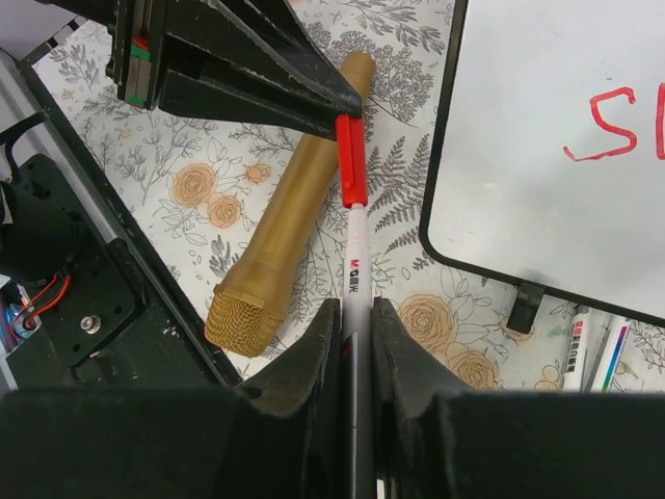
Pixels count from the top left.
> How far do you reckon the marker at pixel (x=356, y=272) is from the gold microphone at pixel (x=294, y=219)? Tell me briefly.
Just about 14.9 centimeters.
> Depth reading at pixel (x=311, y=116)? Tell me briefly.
About 19.8 centimeters from the camera.
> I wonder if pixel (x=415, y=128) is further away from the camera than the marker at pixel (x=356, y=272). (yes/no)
Yes.
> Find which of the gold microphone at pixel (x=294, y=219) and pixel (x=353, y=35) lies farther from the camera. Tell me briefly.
It would be pixel (x=353, y=35).
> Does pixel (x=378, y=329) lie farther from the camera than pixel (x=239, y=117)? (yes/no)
No.
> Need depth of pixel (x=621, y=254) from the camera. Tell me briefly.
Estimated at 22.2 centimeters.
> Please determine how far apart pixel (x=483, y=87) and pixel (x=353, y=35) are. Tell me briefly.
Around 20.0 centimeters.
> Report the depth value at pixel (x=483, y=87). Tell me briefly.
The camera is 21.6 centimeters from pixel (x=483, y=87).
